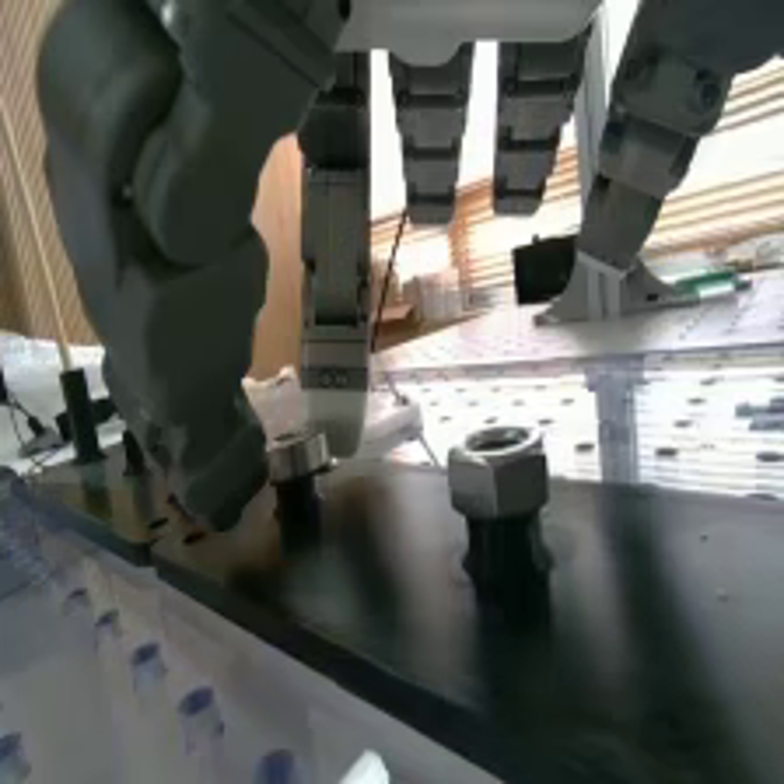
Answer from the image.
Test: the large nut at <498, 470> width greater than 0.008 m?
[1] Yes
[2] No
1

How far off is the large nut at <498, 470> from whoever took this picture?
[1] 0.085 m
[2] 0.054 m
1

